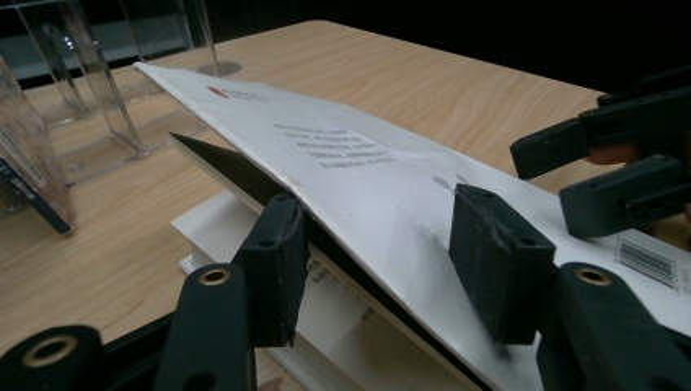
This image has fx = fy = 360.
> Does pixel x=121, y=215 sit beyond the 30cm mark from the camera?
No.
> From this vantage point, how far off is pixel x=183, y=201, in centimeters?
23.3cm.
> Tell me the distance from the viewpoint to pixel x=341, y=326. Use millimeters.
129mm.
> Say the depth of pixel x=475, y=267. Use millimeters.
84mm.
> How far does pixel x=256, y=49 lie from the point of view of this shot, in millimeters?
474mm.
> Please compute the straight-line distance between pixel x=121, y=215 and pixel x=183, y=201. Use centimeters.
3.7cm.
